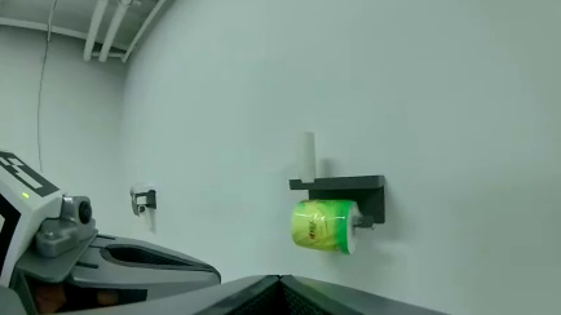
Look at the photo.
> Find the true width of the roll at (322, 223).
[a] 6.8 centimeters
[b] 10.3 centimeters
b
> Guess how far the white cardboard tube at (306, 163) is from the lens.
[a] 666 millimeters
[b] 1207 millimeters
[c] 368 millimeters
c
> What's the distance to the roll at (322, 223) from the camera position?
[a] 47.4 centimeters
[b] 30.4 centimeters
b
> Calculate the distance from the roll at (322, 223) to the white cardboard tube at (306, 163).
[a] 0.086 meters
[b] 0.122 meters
b
